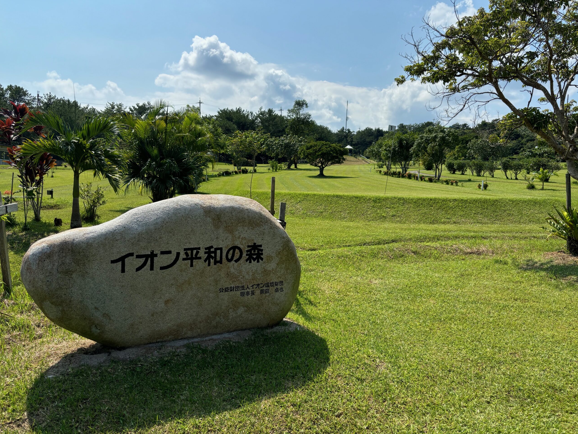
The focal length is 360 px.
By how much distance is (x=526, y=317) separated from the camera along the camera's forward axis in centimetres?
652

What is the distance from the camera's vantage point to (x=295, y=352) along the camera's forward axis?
16.1ft

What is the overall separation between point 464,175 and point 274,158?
2659 centimetres

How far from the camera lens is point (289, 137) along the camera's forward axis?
47.9 meters

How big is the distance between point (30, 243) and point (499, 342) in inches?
427

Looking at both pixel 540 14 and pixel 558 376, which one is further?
pixel 540 14

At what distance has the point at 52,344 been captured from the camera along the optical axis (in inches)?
195

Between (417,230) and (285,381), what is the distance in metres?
10.2

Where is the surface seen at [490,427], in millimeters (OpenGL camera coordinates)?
(2081, -2176, -3760)

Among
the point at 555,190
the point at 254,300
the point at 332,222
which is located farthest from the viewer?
the point at 555,190

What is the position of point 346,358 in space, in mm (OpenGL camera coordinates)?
(775, -1907, -4895)

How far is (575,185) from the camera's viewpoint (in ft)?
88.5

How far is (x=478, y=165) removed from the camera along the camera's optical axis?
38.2 meters

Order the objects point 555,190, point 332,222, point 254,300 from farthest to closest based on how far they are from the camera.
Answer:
point 555,190 → point 332,222 → point 254,300

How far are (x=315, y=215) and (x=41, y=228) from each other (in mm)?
10088

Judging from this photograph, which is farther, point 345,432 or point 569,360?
point 569,360

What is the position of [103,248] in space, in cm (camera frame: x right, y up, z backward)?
(-222, -38, -435)

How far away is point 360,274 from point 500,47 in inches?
276

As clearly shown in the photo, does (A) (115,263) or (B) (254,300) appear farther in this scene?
(B) (254,300)

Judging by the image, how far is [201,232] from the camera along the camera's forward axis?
4.80 meters

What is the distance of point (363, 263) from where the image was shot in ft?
32.7

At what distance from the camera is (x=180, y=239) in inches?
185

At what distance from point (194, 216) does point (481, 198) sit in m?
15.8
